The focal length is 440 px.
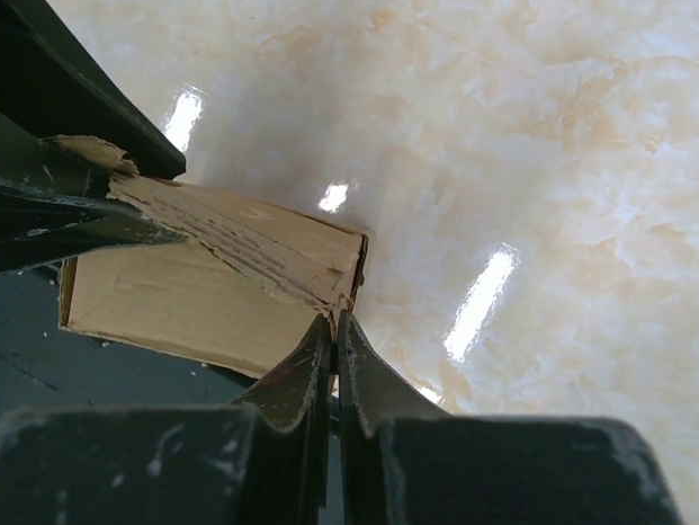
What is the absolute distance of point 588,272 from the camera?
0.252 metres

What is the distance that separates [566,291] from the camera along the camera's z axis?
254mm

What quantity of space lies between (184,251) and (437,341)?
15.9 cm

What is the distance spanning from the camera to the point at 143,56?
260 mm

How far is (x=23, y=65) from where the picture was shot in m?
0.110

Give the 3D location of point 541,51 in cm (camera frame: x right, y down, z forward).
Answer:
(10.7, -11.7, 24.3)

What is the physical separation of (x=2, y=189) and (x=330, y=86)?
0.194 meters

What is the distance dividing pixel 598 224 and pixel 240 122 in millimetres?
215

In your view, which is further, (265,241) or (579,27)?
(579,27)

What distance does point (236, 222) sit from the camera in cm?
13.1

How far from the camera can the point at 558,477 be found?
0.031 metres

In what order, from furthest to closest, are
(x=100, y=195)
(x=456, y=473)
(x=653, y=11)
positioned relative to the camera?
(x=653, y=11) > (x=100, y=195) > (x=456, y=473)

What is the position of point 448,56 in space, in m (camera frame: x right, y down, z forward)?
(0.056, -0.115, 0.247)

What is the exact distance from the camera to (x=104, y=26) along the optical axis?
260 millimetres

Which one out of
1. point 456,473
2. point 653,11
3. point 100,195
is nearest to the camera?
point 456,473

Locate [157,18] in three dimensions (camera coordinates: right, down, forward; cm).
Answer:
(-11.4, -14.4, 25.7)

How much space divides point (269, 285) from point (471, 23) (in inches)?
8.11

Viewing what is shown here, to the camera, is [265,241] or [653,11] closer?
[265,241]

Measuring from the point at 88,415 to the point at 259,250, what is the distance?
0.097 m

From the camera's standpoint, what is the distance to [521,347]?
260mm

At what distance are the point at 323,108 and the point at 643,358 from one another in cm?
23.6

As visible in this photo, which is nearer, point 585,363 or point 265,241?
point 265,241

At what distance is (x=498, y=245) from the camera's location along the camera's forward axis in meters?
0.255
